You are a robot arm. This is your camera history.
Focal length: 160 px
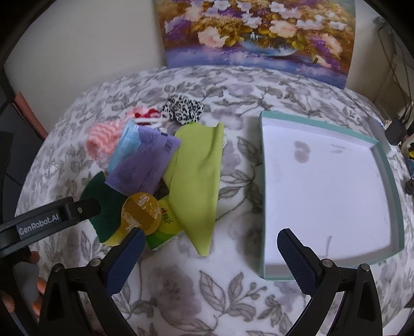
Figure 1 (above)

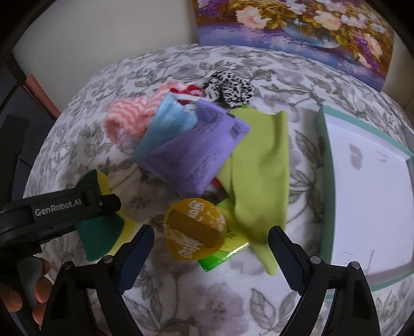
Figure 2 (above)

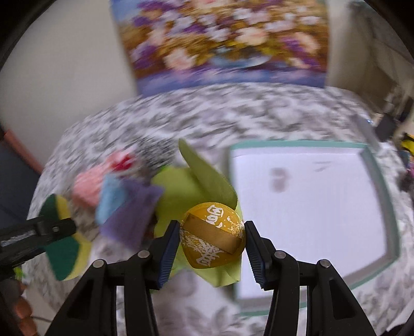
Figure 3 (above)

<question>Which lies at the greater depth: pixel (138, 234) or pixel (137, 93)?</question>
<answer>pixel (137, 93)</answer>
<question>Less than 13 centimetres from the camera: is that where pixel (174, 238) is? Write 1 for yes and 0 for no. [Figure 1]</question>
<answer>0</answer>
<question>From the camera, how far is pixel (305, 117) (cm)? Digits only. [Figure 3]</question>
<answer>27.6</answer>
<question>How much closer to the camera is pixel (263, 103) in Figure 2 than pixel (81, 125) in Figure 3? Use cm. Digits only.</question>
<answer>24.5</answer>
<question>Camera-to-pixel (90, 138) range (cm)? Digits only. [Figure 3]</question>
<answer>37.3</answer>
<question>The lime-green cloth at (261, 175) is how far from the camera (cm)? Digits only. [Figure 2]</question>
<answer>14.3</answer>
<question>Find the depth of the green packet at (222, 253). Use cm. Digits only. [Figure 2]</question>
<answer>12.1</answer>
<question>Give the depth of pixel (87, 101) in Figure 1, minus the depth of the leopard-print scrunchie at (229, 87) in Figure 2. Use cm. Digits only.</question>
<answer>22.3</answer>
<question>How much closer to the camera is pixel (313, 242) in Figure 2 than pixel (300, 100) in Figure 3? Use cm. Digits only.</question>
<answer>17.8</answer>
